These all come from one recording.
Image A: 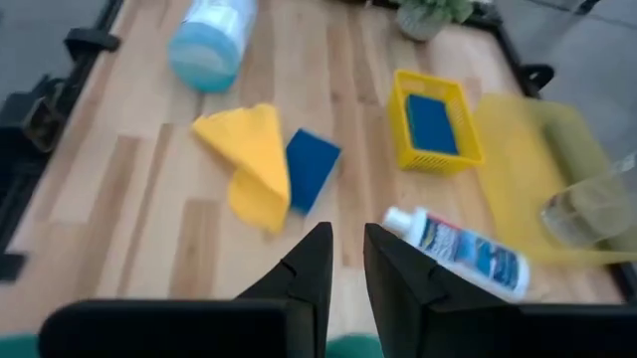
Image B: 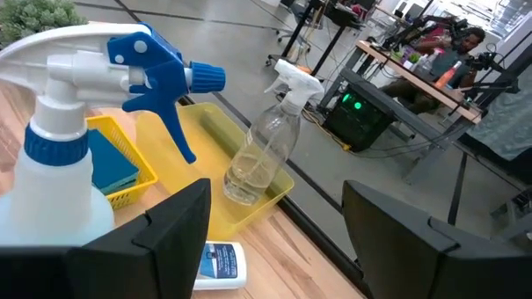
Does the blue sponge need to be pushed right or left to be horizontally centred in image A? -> left
